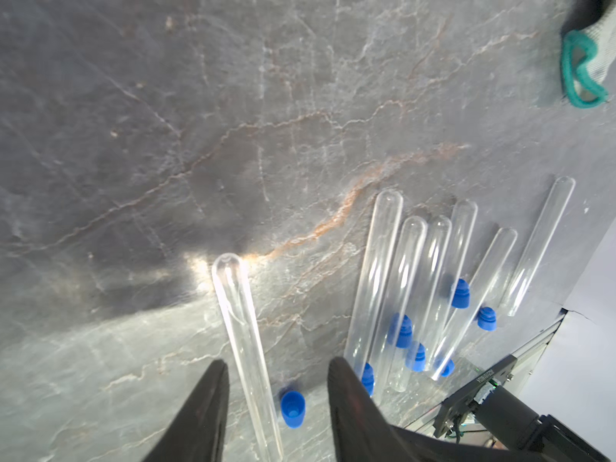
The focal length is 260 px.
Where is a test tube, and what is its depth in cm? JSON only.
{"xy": [230, 268], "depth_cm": 11.3}
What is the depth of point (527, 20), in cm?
14.5
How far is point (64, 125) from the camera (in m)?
0.072
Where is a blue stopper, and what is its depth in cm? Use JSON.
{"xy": [292, 401], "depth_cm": 16.2}
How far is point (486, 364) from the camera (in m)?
0.377
